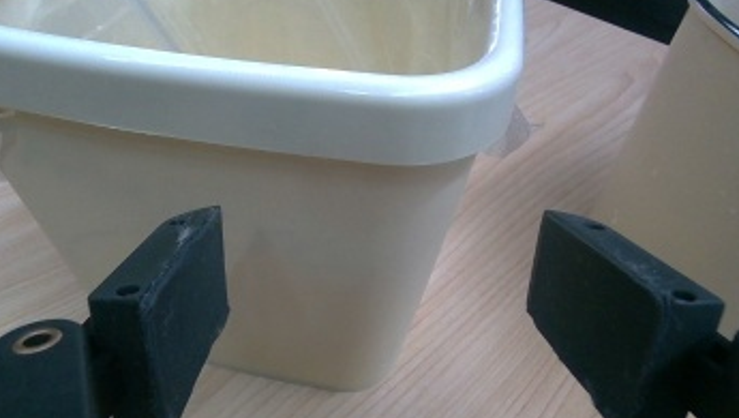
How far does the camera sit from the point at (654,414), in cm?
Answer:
About 7.6 cm.
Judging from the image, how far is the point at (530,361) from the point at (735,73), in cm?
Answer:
About 13.7 cm.
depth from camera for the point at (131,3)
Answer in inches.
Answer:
7.8 in.
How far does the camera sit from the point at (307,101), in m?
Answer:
I'd say 0.094 m.
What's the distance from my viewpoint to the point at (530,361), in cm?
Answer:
It's 21.9 cm away.
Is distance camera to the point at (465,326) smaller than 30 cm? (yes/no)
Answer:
yes
